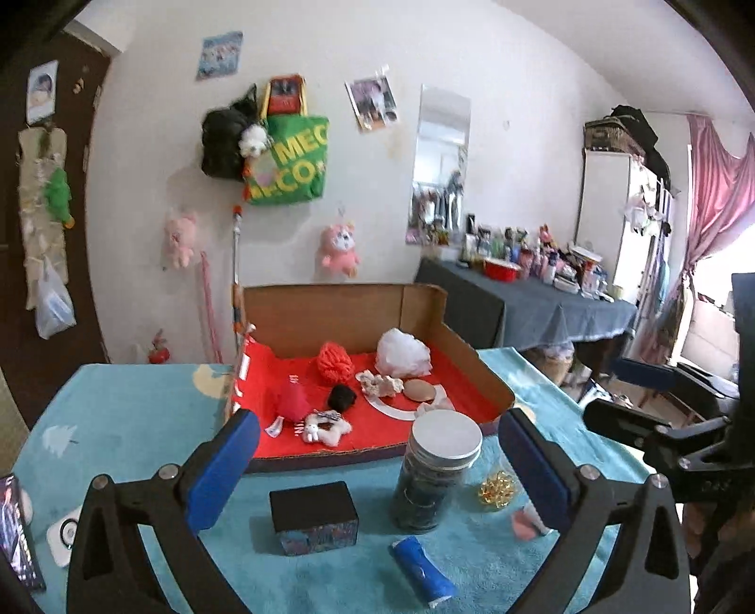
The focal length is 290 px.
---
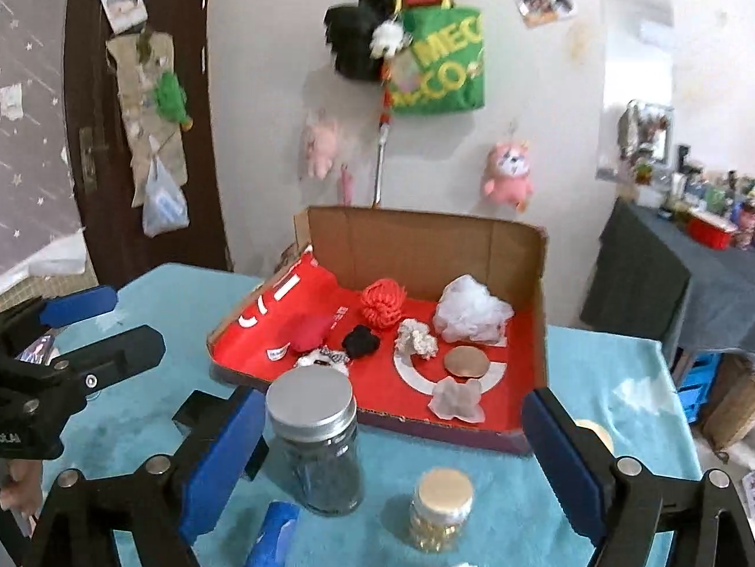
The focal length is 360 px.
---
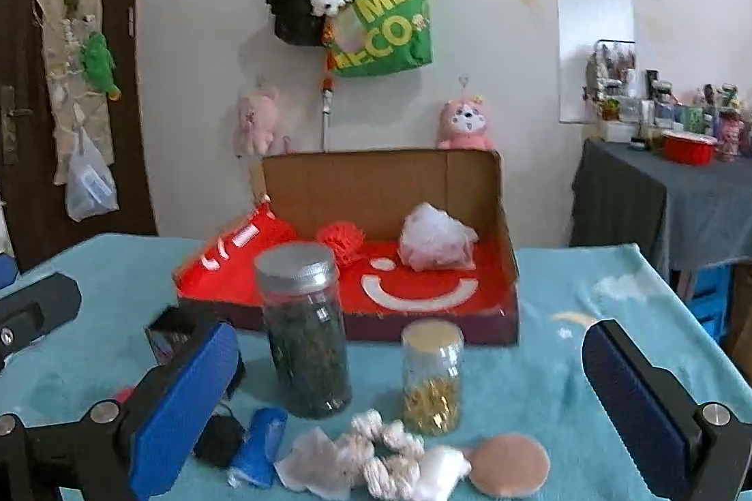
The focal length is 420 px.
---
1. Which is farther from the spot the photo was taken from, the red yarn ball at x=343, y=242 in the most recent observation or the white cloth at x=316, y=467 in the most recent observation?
the red yarn ball
